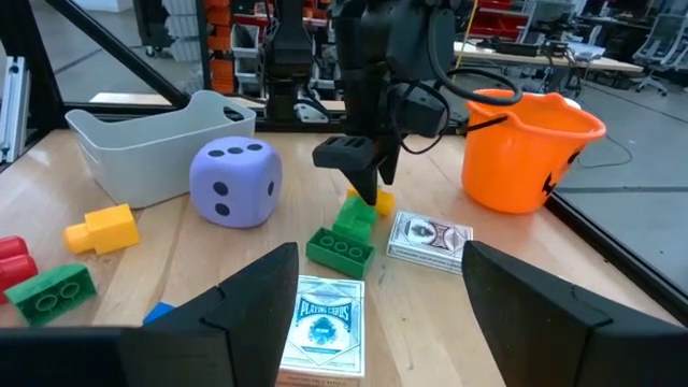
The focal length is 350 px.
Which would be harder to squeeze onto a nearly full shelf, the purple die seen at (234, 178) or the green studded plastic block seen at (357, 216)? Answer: the purple die
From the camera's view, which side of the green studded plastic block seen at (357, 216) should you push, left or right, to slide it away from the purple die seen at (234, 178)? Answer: left
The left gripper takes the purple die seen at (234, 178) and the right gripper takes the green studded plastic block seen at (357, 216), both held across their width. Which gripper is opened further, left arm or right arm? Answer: left arm
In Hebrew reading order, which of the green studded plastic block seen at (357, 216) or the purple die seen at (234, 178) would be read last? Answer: the purple die
